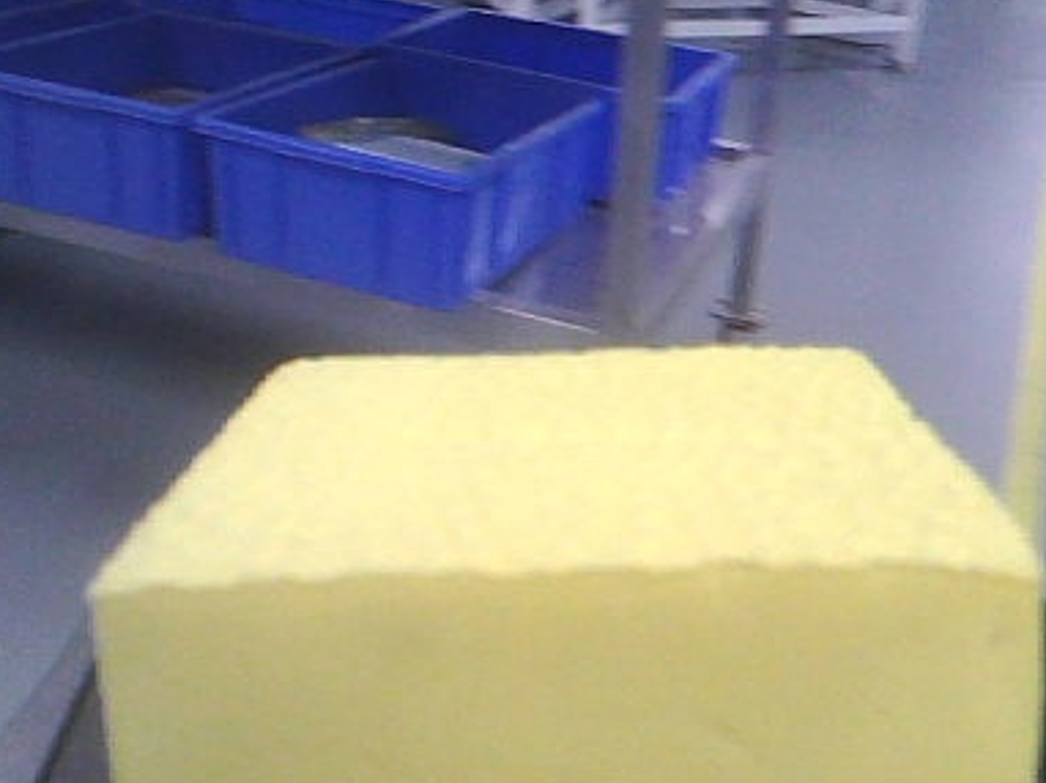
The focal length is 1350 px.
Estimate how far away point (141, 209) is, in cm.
166.8
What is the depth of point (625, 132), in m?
1.383
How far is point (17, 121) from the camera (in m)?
1.696
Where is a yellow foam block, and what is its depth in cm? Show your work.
Location: (579, 677)
Opposite edges: (99, 688), (1041, 688)
Span in pixels = 1041 - 99 = 942 px
True span ≈ 5.5 cm
Distance = focal length × true span / span in pixels = 1350 × 5.5 / 942 = 7.9 cm
